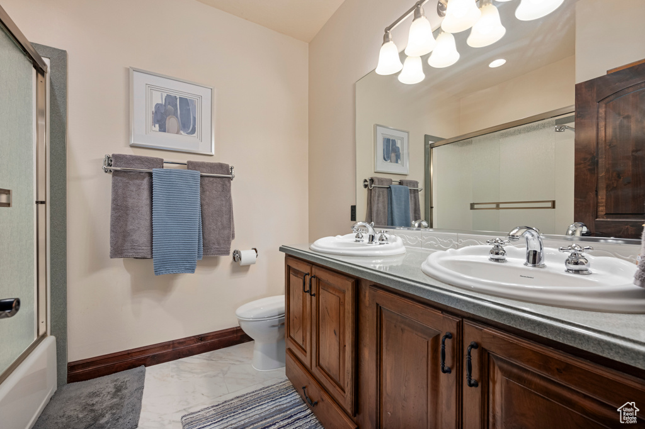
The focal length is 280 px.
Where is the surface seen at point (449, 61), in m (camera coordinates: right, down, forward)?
(0.60, -0.72, 1.34)

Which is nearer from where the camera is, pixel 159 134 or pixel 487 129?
pixel 487 129

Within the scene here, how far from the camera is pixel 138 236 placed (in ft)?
5.60

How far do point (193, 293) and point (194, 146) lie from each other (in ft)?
3.44

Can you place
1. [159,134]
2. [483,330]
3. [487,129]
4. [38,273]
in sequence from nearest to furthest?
[483,330] < [487,129] < [38,273] < [159,134]

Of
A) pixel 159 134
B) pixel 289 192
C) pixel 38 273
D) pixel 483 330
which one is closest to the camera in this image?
pixel 483 330

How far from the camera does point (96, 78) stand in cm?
173

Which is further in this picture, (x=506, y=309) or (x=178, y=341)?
(x=178, y=341)

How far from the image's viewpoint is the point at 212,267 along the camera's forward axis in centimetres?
209

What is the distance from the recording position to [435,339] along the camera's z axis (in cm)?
75

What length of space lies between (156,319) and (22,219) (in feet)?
3.07

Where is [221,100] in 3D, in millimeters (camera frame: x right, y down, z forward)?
(-757, -856, 2117)

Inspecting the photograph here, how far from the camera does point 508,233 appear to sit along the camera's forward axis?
3.69ft

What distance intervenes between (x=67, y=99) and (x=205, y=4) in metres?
1.14

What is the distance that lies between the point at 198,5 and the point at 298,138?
1165 millimetres

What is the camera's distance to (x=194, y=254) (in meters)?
1.84

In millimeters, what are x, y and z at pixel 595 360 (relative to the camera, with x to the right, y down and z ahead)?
(469, 250, 486)

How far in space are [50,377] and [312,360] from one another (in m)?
1.42

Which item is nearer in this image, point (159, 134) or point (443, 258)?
point (443, 258)

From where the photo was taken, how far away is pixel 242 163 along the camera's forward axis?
2.19 metres

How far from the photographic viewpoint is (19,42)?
129cm

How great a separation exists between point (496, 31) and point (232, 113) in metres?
1.72

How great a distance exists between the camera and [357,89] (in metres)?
1.89
